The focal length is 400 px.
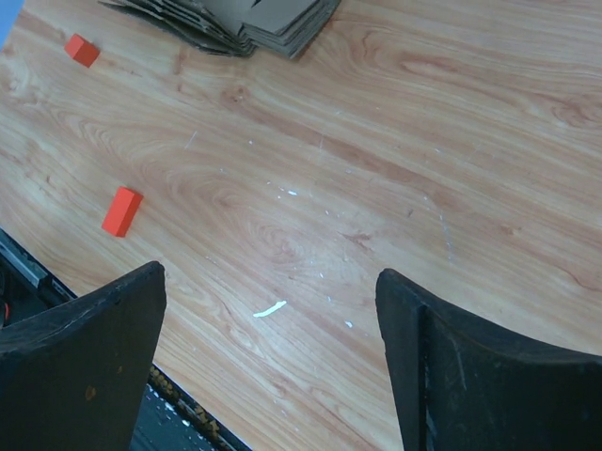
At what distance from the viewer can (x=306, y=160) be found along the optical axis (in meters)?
0.37

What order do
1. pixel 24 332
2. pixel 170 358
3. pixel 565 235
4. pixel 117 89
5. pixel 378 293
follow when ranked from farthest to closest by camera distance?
pixel 117 89 → pixel 170 358 → pixel 565 235 → pixel 378 293 → pixel 24 332

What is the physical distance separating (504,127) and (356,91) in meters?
0.13

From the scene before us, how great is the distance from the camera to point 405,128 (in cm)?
34.4

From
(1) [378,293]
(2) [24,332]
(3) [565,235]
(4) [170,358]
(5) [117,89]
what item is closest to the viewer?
(2) [24,332]

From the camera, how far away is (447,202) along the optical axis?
32.4 cm

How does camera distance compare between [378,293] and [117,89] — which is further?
[117,89]

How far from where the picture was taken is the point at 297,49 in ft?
1.22

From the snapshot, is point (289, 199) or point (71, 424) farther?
point (289, 199)

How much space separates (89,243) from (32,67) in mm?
283

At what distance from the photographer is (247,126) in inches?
15.66

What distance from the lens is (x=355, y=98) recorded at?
36.4 centimetres

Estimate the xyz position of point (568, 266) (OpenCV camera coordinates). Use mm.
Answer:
(189, 29, 290)

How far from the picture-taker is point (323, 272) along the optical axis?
348 mm

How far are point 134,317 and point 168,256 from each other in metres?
0.30

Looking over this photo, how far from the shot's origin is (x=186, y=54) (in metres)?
0.44

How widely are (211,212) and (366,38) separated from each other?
219 mm

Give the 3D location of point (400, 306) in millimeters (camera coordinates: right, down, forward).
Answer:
(28, 23, 114)

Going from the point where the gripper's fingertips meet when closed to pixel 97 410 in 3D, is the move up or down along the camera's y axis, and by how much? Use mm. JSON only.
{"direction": "down", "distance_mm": 27}

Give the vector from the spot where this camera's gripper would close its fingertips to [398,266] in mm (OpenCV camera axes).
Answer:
(90, 16, 179)

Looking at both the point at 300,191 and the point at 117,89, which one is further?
the point at 117,89

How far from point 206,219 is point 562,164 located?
0.30 metres

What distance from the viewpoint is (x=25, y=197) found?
1.613ft

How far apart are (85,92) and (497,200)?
47.5 cm

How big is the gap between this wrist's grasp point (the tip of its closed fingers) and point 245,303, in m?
0.23

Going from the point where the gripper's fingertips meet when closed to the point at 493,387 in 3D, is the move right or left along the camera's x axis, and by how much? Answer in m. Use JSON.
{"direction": "right", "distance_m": 0.041}

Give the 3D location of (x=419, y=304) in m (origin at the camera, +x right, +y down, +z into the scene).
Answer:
(0.029, 0.020, 0.101)
